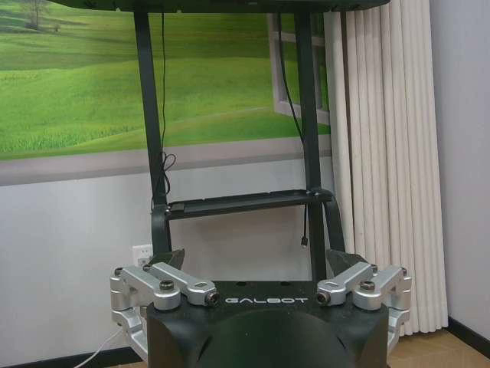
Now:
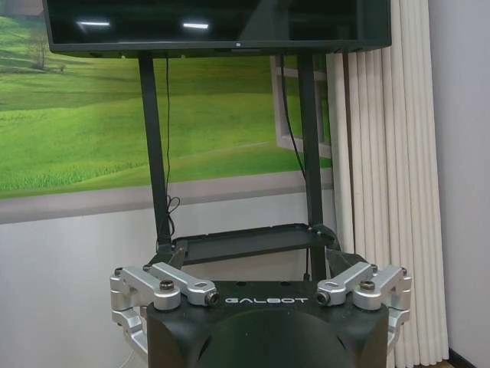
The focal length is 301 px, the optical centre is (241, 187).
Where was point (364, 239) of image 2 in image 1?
[362, 204]
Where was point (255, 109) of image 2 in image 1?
[252, 73]
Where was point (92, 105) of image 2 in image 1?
[87, 67]
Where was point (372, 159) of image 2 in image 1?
[371, 121]
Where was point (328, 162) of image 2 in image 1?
[326, 129]
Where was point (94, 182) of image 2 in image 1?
[89, 146]
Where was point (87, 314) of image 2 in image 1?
[82, 281]
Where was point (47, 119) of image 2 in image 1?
[42, 81]
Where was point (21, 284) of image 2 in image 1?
[15, 249]
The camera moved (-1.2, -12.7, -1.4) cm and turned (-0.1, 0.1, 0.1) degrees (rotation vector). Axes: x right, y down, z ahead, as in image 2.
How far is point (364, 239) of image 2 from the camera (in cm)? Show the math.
In image 1: (362, 204)
Lens distortion: small
Without the rotation = (362, 204) rotated by (0.1, -0.1, -0.1) degrees = (361, 203)
Parallax in y = 203 - 239 = -36 px
Pixels from centre = 203 - 187 = 16 px
Depth = (focal length * move down - pixels from centre * move ahead) / parallax = (301 * (-12.7) - 16 * (-1.4)) / (-36) = (-3822.7 - (-22.4)) / (-36) = -3800.3 / (-36) = 105.6 cm
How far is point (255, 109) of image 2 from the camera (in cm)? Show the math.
In image 1: (252, 73)
Lens distortion: small
Without the rotation = (252, 73) rotated by (0.1, -0.1, -0.1) degrees = (251, 72)
Parallax in y = 72 - 109 = -37 px
Pixels from centre = 72 - 187 = -115 px
Depth = (focal length * move down - pixels from centre * move ahead) / parallax = (301 * (-12.7) - (-115) * (-1.4)) / (-37) = (-3822.7 - 161) / (-37) = -3983.7 / (-37) = 107.7 cm
